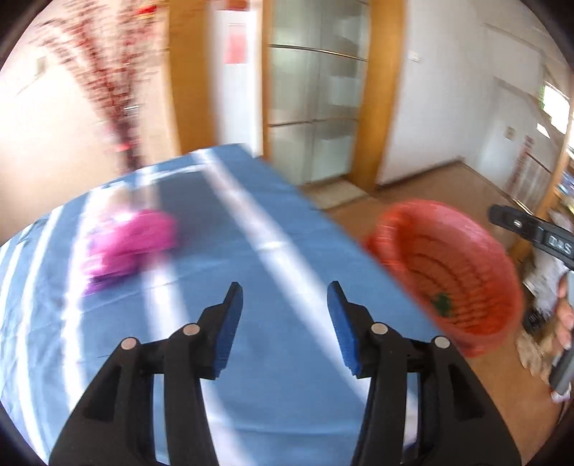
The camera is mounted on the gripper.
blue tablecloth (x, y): x=287, y=394
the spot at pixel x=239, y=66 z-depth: 65.4cm
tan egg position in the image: not in this picture
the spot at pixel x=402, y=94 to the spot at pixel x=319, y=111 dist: 65.2cm
